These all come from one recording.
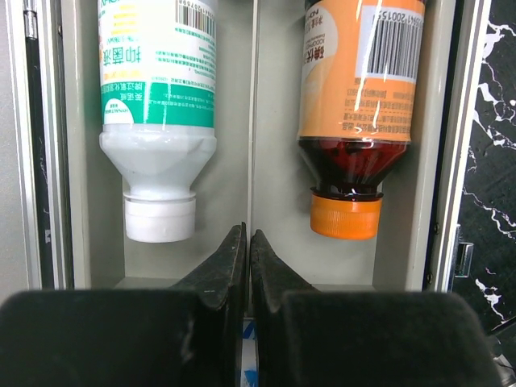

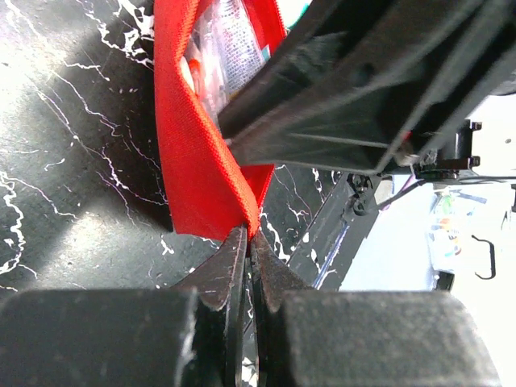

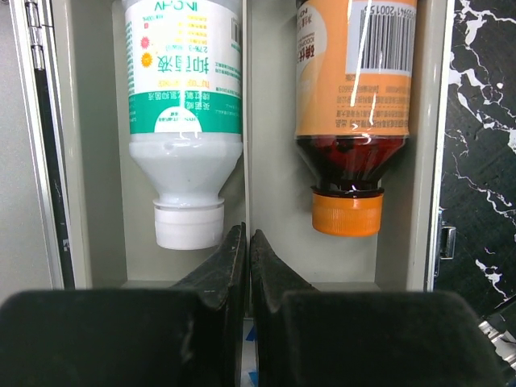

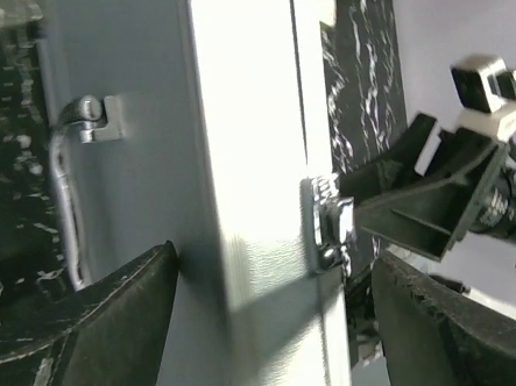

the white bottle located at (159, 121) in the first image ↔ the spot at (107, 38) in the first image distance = 3.5 cm
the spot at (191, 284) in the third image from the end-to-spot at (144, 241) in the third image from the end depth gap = 16.2 cm
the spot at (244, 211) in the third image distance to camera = 16.3 cm
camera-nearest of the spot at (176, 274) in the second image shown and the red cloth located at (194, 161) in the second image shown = The red cloth located at (194, 161) in the second image shown
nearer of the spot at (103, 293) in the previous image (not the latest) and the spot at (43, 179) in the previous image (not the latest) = The spot at (103, 293) in the previous image (not the latest)
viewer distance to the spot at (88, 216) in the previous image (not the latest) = 13.0 cm
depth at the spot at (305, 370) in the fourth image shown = 14.5 cm
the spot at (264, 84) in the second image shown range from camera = 14.8 cm
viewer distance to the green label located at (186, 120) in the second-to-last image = 11.5 cm
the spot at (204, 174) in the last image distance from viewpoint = 12.6 cm
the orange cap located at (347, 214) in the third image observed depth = 12.4 cm
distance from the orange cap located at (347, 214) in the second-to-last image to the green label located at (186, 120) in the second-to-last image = 7.1 cm
